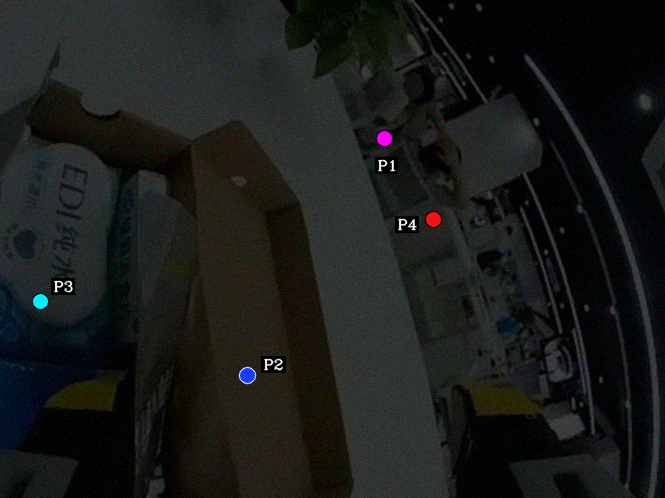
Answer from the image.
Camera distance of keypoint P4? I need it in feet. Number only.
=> 8.7
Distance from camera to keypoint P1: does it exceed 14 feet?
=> No.
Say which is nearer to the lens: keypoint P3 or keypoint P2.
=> keypoint P3
